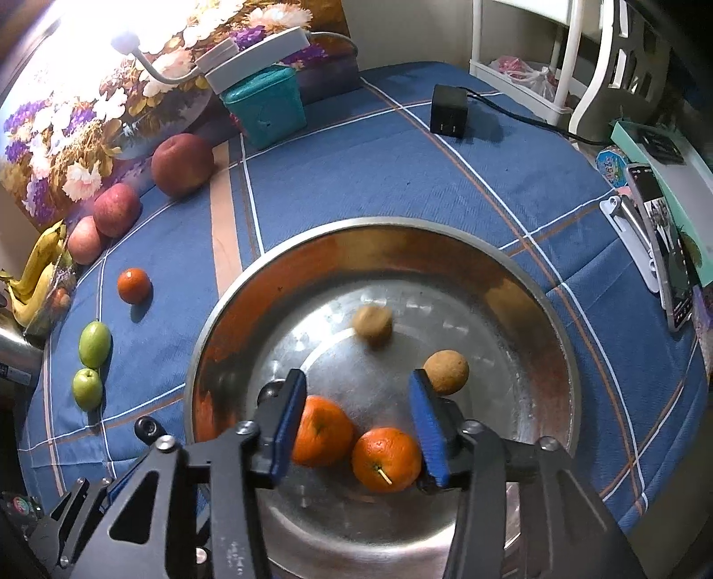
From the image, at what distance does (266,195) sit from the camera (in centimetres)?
23.0

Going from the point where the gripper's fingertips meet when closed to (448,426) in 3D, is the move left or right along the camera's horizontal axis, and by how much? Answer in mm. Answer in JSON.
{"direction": "right", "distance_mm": 28}

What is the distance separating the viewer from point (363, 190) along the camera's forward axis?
0.708 ft

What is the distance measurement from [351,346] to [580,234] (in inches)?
8.72

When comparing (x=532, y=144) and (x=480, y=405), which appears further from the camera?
(x=532, y=144)

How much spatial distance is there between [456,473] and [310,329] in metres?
0.134

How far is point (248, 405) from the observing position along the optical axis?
6.40 inches

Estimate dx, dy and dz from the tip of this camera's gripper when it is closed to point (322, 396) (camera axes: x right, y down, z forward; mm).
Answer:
(-21, 19, 32)

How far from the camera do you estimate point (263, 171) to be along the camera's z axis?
246 millimetres

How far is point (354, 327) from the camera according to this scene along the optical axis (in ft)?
0.559

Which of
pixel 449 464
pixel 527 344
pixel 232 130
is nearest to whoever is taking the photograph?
pixel 449 464

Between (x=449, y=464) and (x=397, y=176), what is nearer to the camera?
(x=449, y=464)

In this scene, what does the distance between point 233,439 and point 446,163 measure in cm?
25.8

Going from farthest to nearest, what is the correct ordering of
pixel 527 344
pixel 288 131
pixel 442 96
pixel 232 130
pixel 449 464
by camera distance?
pixel 232 130
pixel 288 131
pixel 442 96
pixel 527 344
pixel 449 464

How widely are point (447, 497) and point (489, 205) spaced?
215 mm

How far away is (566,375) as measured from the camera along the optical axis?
4.51 inches

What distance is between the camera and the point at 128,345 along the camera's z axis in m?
0.196

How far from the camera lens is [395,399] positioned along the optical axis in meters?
0.155

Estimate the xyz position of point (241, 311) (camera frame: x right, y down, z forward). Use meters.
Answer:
(-0.072, 0.003, 0.164)

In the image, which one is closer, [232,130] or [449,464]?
[449,464]

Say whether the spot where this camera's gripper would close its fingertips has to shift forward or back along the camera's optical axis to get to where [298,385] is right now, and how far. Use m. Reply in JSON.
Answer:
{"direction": "back", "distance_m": 0.026}

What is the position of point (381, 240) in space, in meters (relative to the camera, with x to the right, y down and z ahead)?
(0.016, -0.041, 0.168)

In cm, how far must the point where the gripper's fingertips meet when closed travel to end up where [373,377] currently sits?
3.5

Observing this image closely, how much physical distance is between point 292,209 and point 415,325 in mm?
140

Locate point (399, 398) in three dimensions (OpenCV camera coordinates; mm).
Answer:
(26, 55, 155)

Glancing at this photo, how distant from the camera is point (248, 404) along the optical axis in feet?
0.534

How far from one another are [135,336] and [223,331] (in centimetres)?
13.5
